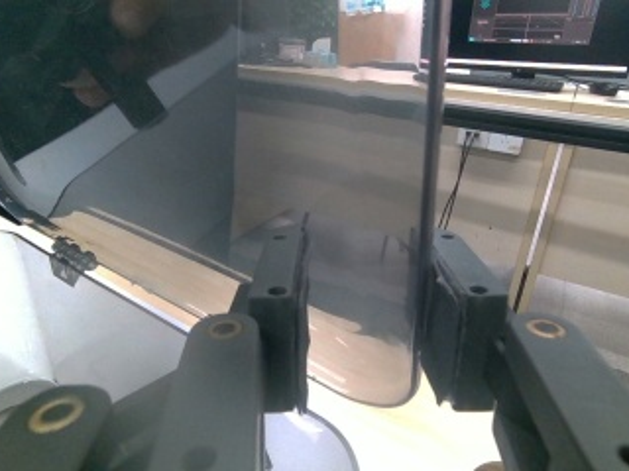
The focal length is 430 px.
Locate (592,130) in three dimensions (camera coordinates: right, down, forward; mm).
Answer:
(493, -186, 741)

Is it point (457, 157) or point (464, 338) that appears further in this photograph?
point (457, 157)

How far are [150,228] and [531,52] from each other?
149.9 centimetres

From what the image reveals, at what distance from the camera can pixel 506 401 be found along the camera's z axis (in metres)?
0.069

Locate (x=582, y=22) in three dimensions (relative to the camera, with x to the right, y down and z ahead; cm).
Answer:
(78.5, -62.5, 122.2)

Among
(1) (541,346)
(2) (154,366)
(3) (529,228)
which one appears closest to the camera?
(1) (541,346)

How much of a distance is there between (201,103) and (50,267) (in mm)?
138

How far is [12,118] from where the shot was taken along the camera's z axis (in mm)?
195

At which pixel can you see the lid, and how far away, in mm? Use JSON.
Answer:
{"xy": [152, 148], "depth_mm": 148}

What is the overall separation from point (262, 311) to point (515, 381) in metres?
0.042

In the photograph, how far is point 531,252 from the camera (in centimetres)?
121.5

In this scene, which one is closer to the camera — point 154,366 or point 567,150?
point 154,366

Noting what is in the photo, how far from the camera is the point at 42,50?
167 mm

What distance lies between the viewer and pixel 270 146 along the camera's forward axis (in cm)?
10.3

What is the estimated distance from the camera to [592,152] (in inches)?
41.61

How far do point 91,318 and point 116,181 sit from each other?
0.225 feet

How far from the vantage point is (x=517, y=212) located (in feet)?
3.919

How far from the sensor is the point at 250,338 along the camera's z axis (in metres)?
0.066
